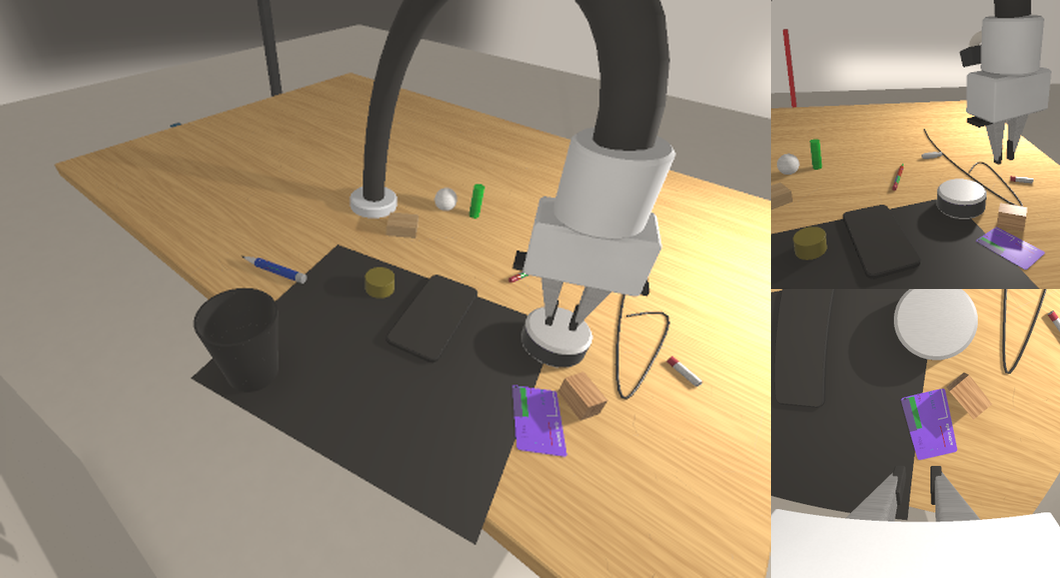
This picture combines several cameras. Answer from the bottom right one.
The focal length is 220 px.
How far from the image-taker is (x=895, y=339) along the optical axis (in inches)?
9.08

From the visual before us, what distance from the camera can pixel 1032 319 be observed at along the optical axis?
0.701 feet

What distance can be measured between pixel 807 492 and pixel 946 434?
24.0 cm

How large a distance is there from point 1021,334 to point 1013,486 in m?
0.221

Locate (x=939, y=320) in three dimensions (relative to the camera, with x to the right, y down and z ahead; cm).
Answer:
(2.1, -11.1, 19.1)

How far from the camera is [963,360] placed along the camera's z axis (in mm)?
238

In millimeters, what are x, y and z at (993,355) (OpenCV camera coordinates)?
(92, -94, 234)

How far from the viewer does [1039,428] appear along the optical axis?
10.51 inches

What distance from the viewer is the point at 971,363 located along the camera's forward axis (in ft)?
0.785

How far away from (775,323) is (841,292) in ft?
0.328

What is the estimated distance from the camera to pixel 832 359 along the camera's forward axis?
0.240m

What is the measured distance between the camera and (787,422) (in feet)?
0.888

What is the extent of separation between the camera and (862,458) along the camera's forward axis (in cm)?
28.8

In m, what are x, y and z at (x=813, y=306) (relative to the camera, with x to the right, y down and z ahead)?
(-0.125, -0.149, 0.207)

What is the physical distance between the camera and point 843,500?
0.317 metres
